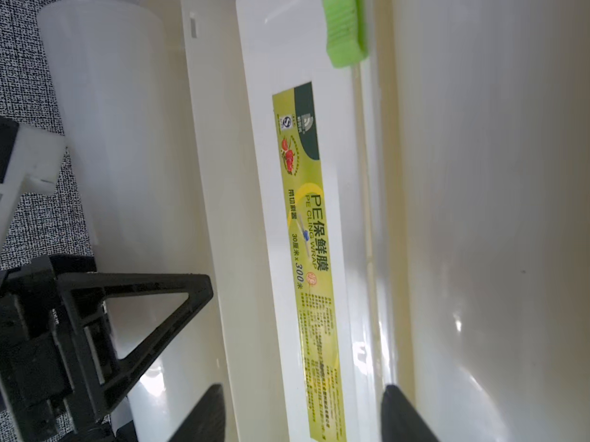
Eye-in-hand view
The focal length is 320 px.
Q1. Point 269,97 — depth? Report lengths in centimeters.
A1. 18.3 centimeters.

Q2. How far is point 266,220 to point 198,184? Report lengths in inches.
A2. 1.8 inches.

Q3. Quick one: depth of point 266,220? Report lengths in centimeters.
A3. 20.2 centimeters.

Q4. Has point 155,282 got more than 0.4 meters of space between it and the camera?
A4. No.

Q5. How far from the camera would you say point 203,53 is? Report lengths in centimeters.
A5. 18.2 centimeters.

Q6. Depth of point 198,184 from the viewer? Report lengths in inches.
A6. 7.8 inches.

